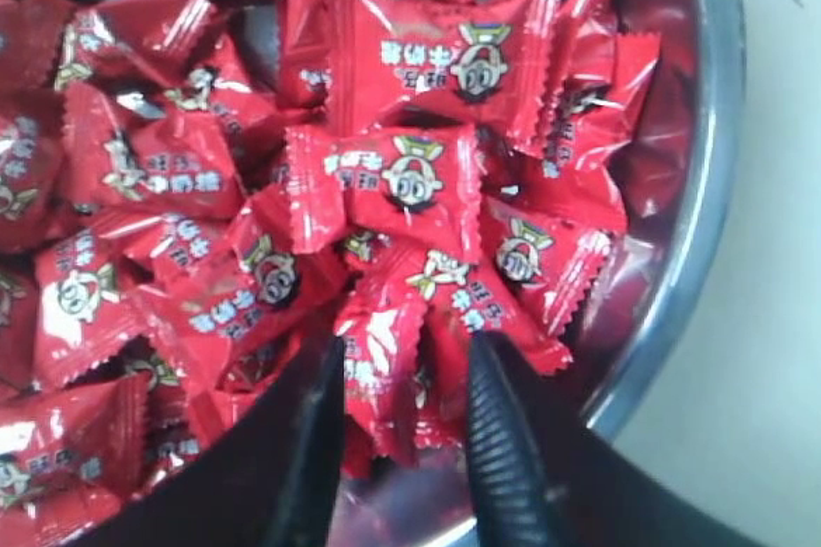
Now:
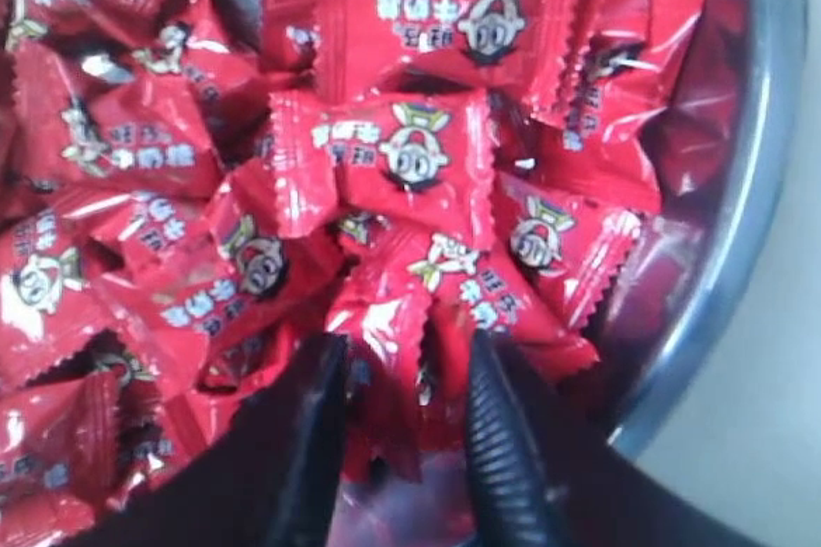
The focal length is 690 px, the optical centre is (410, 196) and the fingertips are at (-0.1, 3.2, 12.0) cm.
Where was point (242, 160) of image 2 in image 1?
[260, 186]
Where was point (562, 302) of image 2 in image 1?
[542, 311]
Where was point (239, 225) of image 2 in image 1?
[258, 242]
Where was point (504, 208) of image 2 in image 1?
[491, 228]
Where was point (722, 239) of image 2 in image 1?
[677, 254]
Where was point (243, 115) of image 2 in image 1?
[262, 146]
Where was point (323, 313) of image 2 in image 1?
[330, 323]
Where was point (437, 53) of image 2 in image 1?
[432, 93]
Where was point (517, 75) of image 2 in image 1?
[501, 112]
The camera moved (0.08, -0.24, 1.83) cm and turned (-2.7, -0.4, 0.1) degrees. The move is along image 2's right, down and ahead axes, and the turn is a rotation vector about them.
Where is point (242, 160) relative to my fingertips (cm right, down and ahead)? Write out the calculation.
Match in image 1: (260, 186)
Lens distortion: small
Without the rotation = (260, 186) rotated by (2.7, 0.4, -0.1) degrees = (265, 154)
Parallax in x = 265 - 242 = 23 px
Pixels from centre = 265 - 410 = -145 px
Depth = (focal length · move right - pixels from centre · move ahead) / parallax = (690 · 0.08 - (-145) · 1.83) / 23 = (55.2 - (-265.35)) / 23 = 320.55 / 23 = 13.9 cm
Right of the camera = (x - centre x) · depth / focal length = (242 - 410) · 13.9 / 690 = -3.4 cm
Down from the camera = (y - centre y) · depth / focal length = (160 - 196) · 13.9 / 690 = -0.7 cm
From the fingertips = (right, down, depth) - fingertips = (-3.4, -0.7, 13.9) - (-0.1, 3.2, 12.0) = (-3.3, -3.9, 1.9) cm
Would the fingertips close on that exact spot? no
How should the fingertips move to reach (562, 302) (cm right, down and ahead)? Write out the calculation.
Match in image 1: (542, 311)
Lens distortion: small
Without the rotation = (542, 311) rotated by (2.7, 0.4, -0.1) degrees = (546, 278)
Parallax in y = 278 - 302 = -24 px
Pixels from centre = 278 - 196 = 82 px
Depth = (focal length · move down - pixels from centre · move ahead) / parallax = (690 · (-0.24) - 82 · 1.83) / (-24) = (-165.6 - 150.06) / (-24) = -315.66 / (-24) = 13.2 cm
Right of the camera = (x - centre x) · depth / focal length = (562 - 410) · 13.2 / 690 = 2.9 cm
Down from the camera = (y - centre y) · depth / focal length = (302 - 196) · 13.2 / 690 = 2.0 cm
From the fingertips = (right, down, depth) - fingertips = (2.9, 2.0, 13.2) - (-0.1, 3.2, 12.0) = (3.0, -1.2, 1.2) cm
Would the fingertips close on that exact spot? maybe
